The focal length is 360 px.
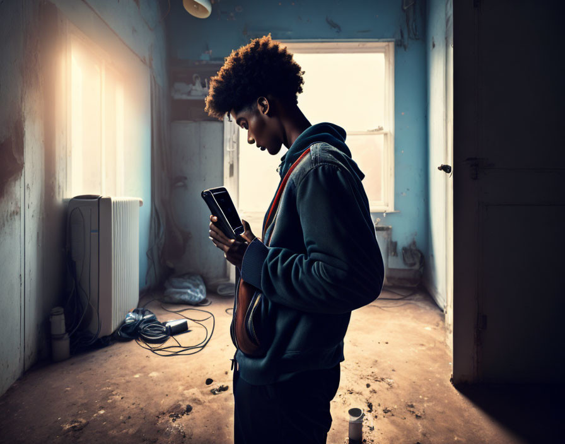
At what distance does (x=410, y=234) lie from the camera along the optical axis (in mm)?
3863

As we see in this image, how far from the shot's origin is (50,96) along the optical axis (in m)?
2.07

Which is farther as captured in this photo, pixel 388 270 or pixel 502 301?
pixel 388 270

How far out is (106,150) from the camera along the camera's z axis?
286 cm

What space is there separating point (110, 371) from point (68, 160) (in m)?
1.32

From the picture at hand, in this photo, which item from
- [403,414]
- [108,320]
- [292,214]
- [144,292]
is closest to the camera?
[292,214]

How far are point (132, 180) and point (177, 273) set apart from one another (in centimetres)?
117

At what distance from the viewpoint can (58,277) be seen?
220cm

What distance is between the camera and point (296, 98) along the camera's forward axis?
93 centimetres

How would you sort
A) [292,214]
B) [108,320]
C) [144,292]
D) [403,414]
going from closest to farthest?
[292,214]
[403,414]
[108,320]
[144,292]

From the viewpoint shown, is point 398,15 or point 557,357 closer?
point 557,357

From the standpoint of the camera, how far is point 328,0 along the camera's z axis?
3.85 meters

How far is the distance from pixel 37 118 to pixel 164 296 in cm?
188

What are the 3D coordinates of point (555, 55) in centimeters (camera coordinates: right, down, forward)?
(139, -85, 180)

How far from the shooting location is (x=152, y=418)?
1594 mm

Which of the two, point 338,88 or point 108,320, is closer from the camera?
point 108,320

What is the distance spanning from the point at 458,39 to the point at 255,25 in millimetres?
2677

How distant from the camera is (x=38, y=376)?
1.91 metres

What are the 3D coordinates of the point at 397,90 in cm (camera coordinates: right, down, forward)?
(125, -142, 385)

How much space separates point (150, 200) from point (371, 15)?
10.1 feet

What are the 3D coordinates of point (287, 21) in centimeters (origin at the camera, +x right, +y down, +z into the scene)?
(5, -219, 388)

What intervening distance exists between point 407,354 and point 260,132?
78.1 inches

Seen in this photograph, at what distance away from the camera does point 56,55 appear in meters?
2.10
